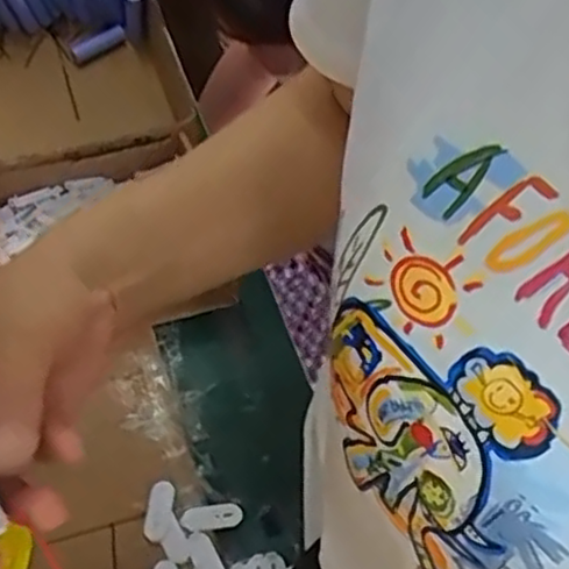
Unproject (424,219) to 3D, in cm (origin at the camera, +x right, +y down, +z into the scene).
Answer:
(4.3, -2.0, 24.5)

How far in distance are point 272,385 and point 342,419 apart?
1.234 feet

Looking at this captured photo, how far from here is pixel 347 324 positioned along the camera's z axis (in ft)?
0.913

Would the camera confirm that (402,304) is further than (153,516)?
No

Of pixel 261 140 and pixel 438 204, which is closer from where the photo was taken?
pixel 438 204

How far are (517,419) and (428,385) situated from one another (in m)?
0.031

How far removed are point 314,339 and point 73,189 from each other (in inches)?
12.96

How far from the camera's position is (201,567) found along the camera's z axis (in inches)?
23.46

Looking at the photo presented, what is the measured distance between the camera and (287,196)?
16.38 inches

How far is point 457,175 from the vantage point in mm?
237

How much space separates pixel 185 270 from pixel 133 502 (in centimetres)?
31.1

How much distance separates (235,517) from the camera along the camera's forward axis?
0.626 meters

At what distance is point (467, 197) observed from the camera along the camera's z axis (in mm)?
236

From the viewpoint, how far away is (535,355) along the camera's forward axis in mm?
227

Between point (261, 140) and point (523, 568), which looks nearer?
point (523, 568)

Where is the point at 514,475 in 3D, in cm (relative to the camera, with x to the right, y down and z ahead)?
(6.7, 5.6, 22.5)

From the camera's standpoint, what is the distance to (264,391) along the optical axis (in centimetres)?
68.7

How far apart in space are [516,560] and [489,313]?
0.073 m

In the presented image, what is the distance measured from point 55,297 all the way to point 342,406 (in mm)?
128

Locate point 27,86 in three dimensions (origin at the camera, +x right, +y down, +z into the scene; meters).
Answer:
(-0.266, -0.203, 0.820)

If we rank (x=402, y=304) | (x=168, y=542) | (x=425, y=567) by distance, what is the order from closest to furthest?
1. (x=402, y=304)
2. (x=425, y=567)
3. (x=168, y=542)

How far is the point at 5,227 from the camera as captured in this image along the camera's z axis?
713 mm

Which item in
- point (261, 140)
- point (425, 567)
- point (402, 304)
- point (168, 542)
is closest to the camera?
point (402, 304)
